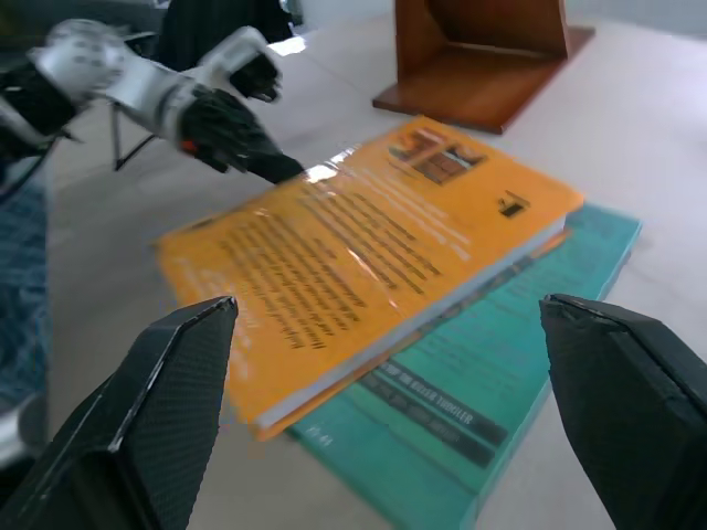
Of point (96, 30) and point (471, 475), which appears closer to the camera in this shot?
point (471, 475)

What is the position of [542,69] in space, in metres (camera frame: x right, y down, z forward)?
(0.219, -0.221, 0.488)

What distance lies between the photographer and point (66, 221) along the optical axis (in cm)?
44.8

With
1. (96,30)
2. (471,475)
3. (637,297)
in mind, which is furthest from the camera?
(96,30)

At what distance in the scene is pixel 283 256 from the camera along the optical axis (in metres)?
0.288

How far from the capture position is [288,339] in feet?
0.788

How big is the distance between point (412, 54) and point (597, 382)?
0.534 meters

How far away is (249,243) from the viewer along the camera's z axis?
0.301 metres

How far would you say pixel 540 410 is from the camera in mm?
226

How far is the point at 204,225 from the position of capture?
0.321m

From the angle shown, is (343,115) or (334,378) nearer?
(334,378)

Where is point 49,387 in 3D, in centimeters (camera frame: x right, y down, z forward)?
(-21.1, 8.6, 30.5)

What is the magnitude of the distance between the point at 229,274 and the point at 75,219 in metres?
0.267

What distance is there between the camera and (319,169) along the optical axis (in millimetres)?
348

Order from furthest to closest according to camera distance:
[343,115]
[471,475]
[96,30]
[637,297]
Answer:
[343,115]
[96,30]
[637,297]
[471,475]

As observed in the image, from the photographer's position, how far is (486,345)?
240 mm

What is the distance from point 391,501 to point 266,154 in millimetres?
265

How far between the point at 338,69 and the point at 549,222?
0.444 m

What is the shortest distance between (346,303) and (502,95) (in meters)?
0.335

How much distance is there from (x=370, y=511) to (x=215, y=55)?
0.382 metres

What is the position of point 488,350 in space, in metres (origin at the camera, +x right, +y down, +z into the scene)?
(0.076, 0.047, 0.237)

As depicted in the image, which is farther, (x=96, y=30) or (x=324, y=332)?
(x=96, y=30)

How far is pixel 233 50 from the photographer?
390 millimetres
